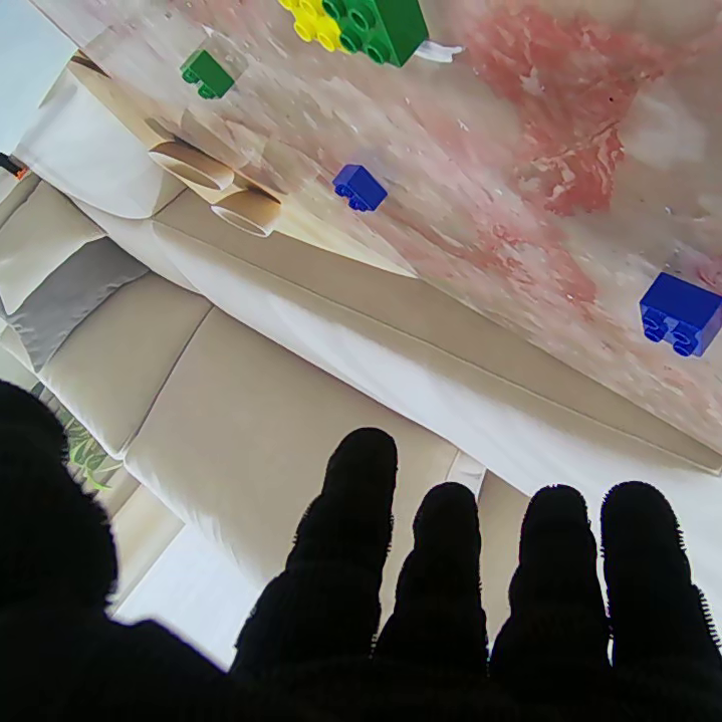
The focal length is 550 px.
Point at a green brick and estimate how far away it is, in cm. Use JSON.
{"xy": [390, 30], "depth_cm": 20.6}
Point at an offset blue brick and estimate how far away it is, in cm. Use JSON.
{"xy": [680, 306], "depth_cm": 25.3}
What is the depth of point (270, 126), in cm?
44.5
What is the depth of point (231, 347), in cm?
66.6
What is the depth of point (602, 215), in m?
0.254
